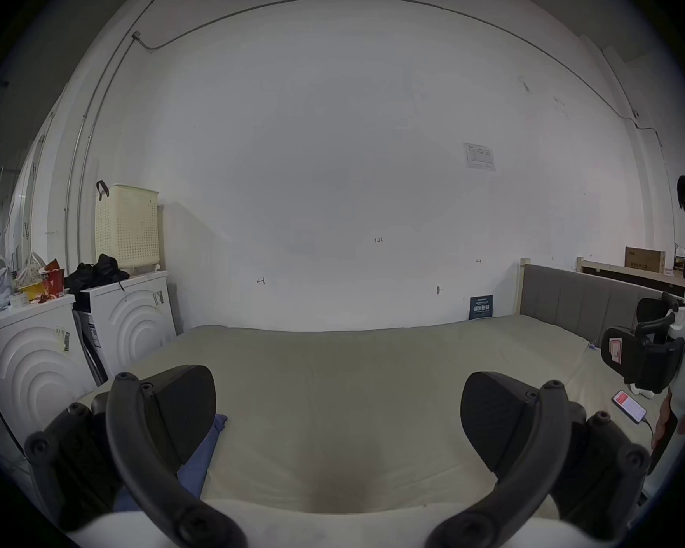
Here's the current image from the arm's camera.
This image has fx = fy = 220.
The camera is separated from the spot at pixel (274, 300) by 116.3 centimeters.
The distance from the camera to the spot at pixel (529, 219) exceeds that to the spot at pixel (253, 359) by 28.6 centimeters.
Measured from the camera, the spot at pixel (208, 266) is 114.1 centimeters away.
Of the spot at pixel (362, 426) and the spot at pixel (396, 236), the one farther from the camera is the spot at pixel (396, 236).
From the viewpoint of this photo, the spot at pixel (446, 88) is 97.4 centimeters away.
The vector from the spot at pixel (396, 236) to the spot at pixel (529, 219) has a length of 98.3 centimeters.
